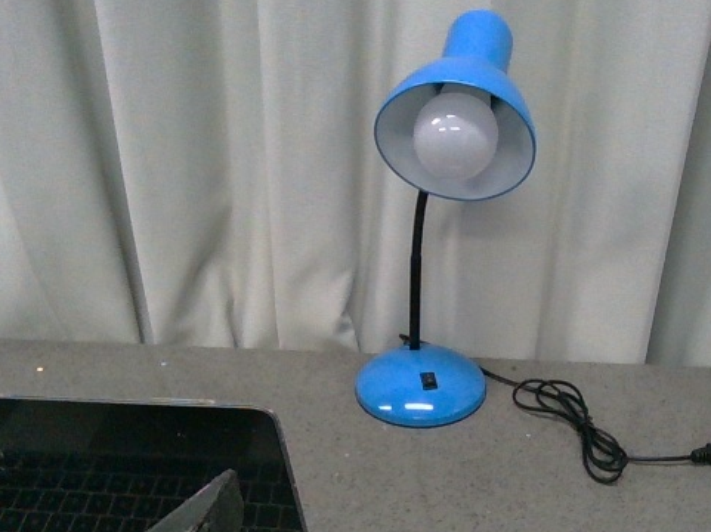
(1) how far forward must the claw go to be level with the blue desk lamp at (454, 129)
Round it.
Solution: Roughly 0.34 m.
